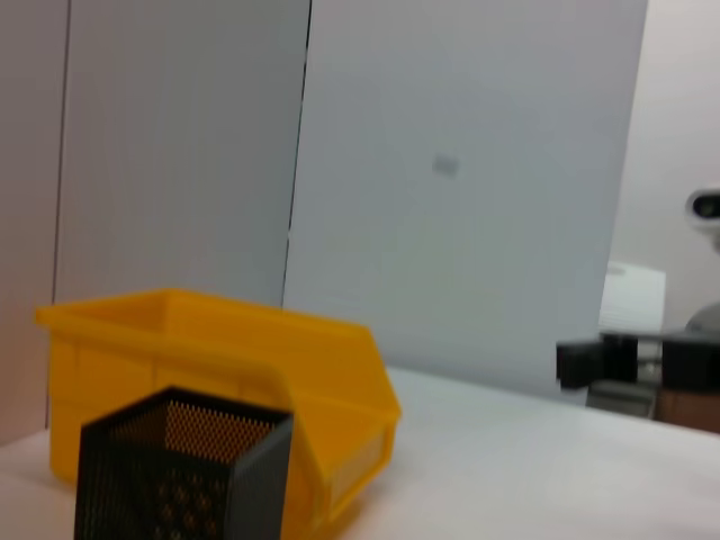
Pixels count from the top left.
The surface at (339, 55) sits 34.9 in from the camera.
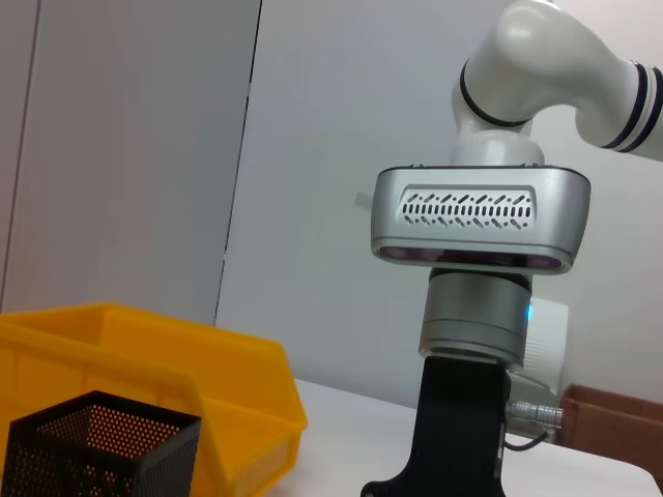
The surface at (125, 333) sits 22.8 in from the camera.
